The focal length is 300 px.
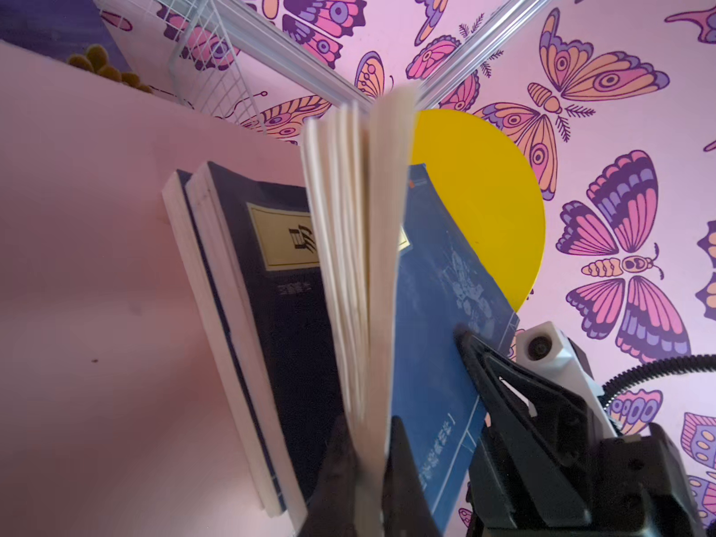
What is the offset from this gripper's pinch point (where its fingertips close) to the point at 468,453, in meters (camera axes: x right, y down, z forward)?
(0.043, 0.026, 0.033)

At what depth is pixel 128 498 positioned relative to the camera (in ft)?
0.28

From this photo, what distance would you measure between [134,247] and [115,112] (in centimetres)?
6.6

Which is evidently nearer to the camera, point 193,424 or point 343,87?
point 193,424

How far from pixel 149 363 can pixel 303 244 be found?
7.4 cm

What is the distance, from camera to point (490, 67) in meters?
0.52

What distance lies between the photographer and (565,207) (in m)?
0.48

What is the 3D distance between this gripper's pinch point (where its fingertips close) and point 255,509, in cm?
5.0

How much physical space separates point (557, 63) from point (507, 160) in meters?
0.41

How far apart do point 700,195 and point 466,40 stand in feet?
1.37

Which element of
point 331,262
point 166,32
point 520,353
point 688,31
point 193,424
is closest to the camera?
point 331,262

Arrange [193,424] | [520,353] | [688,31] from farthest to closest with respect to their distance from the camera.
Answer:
[688,31] → [520,353] → [193,424]

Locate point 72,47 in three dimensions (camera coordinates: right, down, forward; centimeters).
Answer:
(-19.6, -14.3, 21.4)

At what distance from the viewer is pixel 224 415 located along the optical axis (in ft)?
0.37

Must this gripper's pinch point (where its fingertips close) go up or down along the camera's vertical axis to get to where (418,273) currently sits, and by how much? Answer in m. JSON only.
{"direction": "up", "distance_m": 0.047}

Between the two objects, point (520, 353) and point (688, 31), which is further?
point (688, 31)

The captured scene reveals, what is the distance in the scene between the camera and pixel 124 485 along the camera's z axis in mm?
87

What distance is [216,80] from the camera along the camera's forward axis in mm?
378

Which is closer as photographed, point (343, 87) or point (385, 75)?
point (343, 87)

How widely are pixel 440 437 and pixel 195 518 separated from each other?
3.35 inches

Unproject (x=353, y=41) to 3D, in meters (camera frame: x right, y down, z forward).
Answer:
(-0.006, -0.300, 0.419)

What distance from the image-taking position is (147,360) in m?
0.10

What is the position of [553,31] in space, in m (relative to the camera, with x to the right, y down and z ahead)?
(0.320, -0.361, 0.470)

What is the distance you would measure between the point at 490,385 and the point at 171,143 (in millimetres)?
192

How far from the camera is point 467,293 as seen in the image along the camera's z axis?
0.18 meters

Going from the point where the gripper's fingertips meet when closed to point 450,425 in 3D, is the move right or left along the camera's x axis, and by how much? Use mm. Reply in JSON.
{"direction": "right", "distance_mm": 34}

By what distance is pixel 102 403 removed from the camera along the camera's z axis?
0.300 ft
